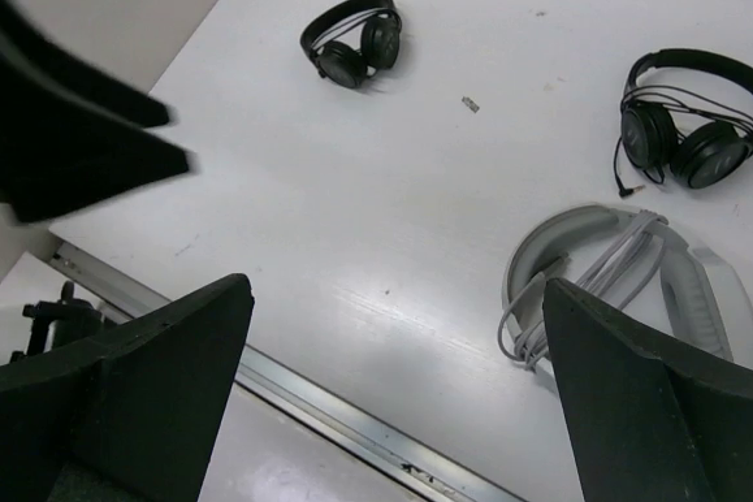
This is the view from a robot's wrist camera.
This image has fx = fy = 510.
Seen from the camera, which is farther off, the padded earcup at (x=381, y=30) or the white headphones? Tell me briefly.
Farther: the padded earcup
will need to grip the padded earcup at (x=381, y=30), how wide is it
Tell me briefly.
I'd put it at 5.2cm.
